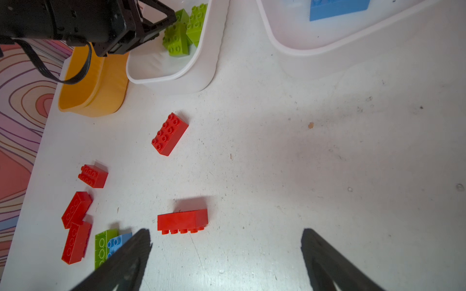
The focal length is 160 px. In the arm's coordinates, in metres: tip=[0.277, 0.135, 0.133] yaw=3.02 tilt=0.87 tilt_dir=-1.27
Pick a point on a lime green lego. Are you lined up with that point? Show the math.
Lime green lego: pixel (104, 237)
Spot straight below the gripper: (265, 218)
Offset right in the picture ≈ -0.280 m
Offset up in the picture ≈ -0.037 m
Picture right, in the arm's axes = (cos(yaw), sin(yaw)) = (cos(3.02), sin(3.02)) = (-0.993, 0.121)
Picture up, in the arm's axes = (-sin(yaw), cos(yaw)) = (-0.121, -0.993)
Move = offset right · picture right + offset up · picture up = -0.280 · (-0.993, 0.121) + (-0.037) · (-0.121, -0.993) = (0.283, 0.003) m
New position = tip + move = (0.277, 0.135) + (0.283, 0.003) = (0.560, 0.138) m
Distance to move = √(0.283² + 0.003²) = 0.283 m
Lined up (within 0.02 m)? 0.283 ≥ 0.02, so no
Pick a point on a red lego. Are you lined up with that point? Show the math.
Red lego: pixel (172, 130)
Spot straight below the gripper: (265, 218)
Offset right in the picture ≈ -0.138 m
Offset up in the picture ≈ 0.122 m
Picture right, in the arm's axes = (cos(yaw), sin(yaw)) = (cos(3.02), sin(3.02)) = (-0.993, 0.121)
Picture up, in the arm's axes = (-sin(yaw), cos(yaw)) = (-0.121, -0.993)
Move = offset right · picture right + offset up · picture up = -0.138 · (-0.993, 0.121) + 0.122 · (-0.121, -0.993) = (0.122, -0.138) m
New position = tip + move = (0.277, 0.135) + (0.122, -0.138) = (0.399, -0.003) m
Distance to move = √(0.122² + (-0.138)²) = 0.184 m
Lined up (within 0.02 m)? 0.184 ≥ 0.02, so no
